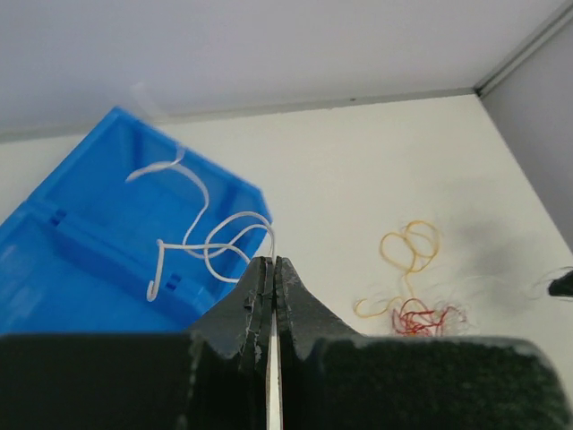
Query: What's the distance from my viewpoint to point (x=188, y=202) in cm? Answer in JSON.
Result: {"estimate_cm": 54.7}
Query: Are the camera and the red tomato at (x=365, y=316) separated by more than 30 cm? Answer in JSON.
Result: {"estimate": null}
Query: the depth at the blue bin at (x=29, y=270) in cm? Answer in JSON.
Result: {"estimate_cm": 43.5}
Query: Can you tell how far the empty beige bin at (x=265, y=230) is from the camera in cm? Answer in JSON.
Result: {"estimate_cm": null}
